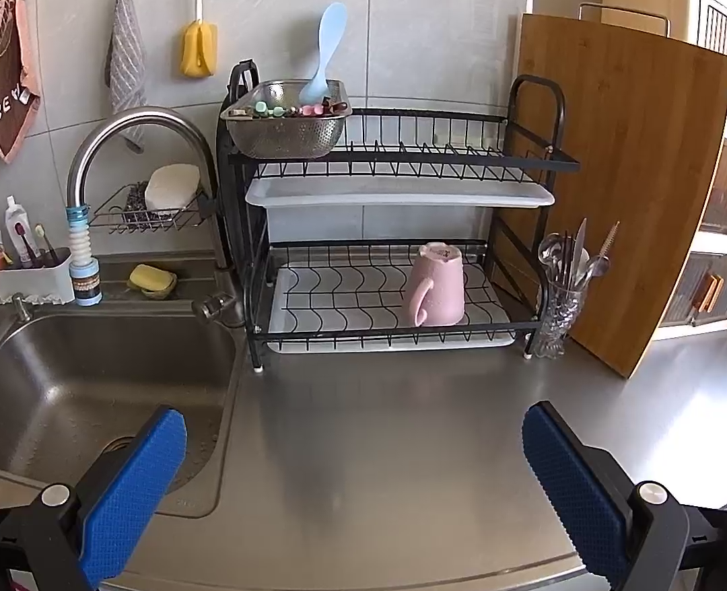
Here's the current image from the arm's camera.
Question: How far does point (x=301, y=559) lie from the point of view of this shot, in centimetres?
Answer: I'd say 35 centimetres.

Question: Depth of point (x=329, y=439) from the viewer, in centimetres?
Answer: Roughly 47 centimetres from the viewpoint.

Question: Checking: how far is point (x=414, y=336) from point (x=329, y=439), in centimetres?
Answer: They're about 18 centimetres apart.

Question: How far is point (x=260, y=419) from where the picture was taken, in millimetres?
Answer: 497 millimetres or so.

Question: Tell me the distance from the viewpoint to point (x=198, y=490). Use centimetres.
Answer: 40 centimetres.

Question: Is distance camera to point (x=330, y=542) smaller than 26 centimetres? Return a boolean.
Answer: false

